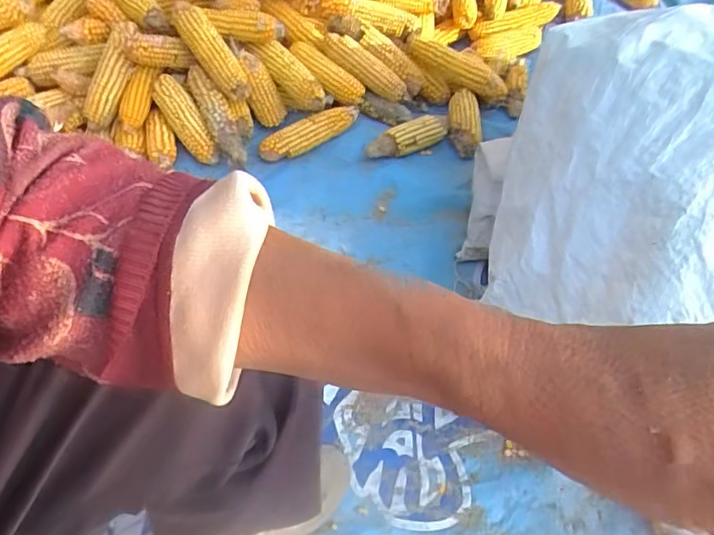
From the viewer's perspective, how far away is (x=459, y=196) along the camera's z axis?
0.830 m

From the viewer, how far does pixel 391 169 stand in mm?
840

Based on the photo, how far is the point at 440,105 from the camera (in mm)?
947

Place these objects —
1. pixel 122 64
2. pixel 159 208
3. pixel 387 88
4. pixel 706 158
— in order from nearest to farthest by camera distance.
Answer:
1. pixel 159 208
2. pixel 706 158
3. pixel 122 64
4. pixel 387 88

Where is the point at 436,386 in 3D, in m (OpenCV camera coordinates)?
(0.021, 0.032, 0.147)

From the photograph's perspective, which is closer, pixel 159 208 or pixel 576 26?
pixel 159 208

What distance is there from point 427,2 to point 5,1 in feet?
2.245

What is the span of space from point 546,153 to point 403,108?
40.1 cm

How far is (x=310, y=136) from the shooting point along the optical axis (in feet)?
2.780

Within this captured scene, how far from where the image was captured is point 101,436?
0.235 m

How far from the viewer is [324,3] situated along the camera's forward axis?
3.054ft

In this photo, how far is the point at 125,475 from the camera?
0.250 m

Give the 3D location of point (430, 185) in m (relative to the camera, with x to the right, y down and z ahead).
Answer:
(0.114, -0.128, 0.846)

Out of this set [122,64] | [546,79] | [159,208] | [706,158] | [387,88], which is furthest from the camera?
[387,88]

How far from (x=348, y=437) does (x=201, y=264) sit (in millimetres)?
524

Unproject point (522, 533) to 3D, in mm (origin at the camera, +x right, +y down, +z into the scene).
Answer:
(183, 294, 609)

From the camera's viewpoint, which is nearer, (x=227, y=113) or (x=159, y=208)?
(x=159, y=208)

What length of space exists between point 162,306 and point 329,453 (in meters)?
0.490

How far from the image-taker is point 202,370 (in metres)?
0.172

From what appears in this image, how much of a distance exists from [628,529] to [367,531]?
0.290 m

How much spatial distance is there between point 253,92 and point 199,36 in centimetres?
10.9

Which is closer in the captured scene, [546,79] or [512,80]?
[546,79]

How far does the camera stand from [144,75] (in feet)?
2.648
